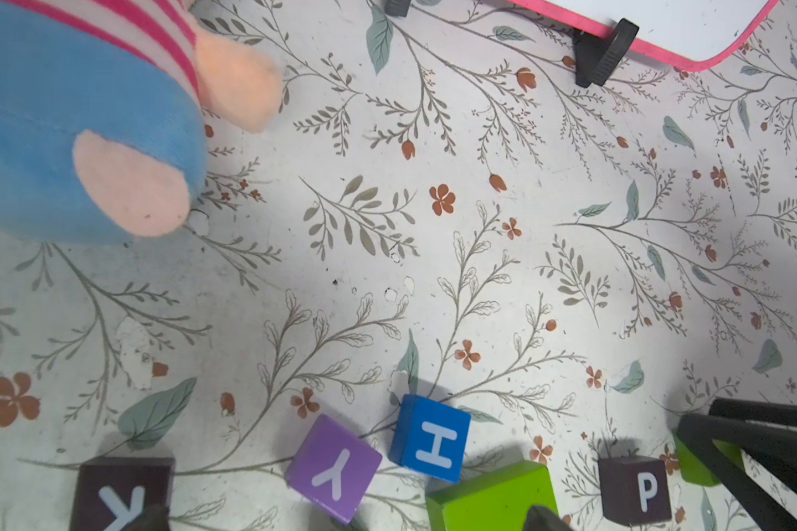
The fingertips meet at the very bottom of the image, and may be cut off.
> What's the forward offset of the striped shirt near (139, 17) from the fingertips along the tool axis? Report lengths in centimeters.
6.8 centimeters from the fingertips.
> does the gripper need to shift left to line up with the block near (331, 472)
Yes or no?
yes
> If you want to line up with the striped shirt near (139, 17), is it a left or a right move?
From what I can see, left.
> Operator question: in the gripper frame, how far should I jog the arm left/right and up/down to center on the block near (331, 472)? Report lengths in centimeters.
The in-plane displacement from the gripper axis to the block near (331, 472) amounts to 1.0 centimeters to the left and 3.2 centimeters down.
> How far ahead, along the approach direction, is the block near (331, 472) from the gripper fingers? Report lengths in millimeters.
Something like 45 millimeters.
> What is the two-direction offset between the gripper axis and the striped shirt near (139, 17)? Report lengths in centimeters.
The gripper should go 6.1 centimeters to the left and 11.1 centimeters up.
